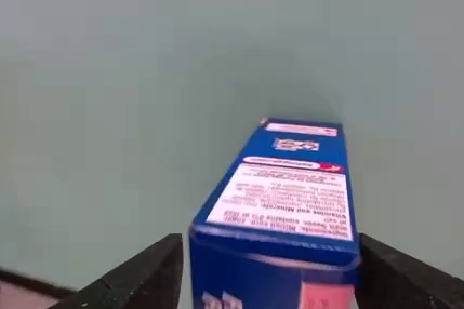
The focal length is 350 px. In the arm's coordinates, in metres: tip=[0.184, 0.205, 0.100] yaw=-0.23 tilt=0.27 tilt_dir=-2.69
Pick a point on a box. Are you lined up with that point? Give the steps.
Box: at (275, 254)
Spot straight below the gripper: (276, 255)
Gap right in the picture ≈ 0.001 m
Gap up in the picture ≈ 0.016 m
Picture right, in the arm's axes = (cos(yaw), sin(yaw)) = (cos(-0.23), sin(-0.23)) = (0.974, -0.228)
Picture up, in the arm's axes = (-sin(yaw), cos(yaw)) = (0.228, 0.974)
Move = gap right · picture right + gap up · picture up = 0.001 · (0.974, -0.228) + 0.016 · (0.228, 0.974) = (0.005, 0.015) m
Goal = tip + move = (0.184, 0.205) + (0.005, 0.015) = (0.189, 0.220) m
Length of the move = √(0.005² + 0.015²) = 0.016 m
Lined up (within 0.02 m)? 0.016 < 0.02, so yes
